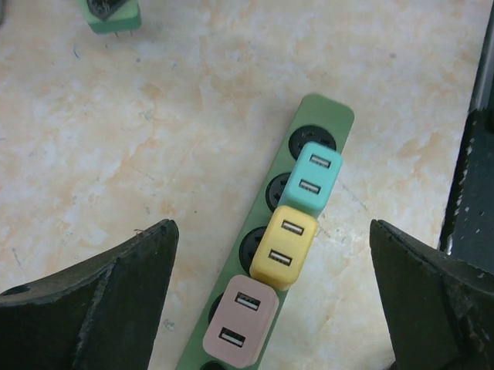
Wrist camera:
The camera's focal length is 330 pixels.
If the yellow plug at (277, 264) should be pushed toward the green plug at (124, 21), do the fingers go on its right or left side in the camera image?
right
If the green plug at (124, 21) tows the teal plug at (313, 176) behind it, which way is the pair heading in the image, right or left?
left
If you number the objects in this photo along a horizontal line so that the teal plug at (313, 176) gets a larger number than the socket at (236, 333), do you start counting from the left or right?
left
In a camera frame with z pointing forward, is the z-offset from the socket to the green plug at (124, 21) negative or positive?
positive
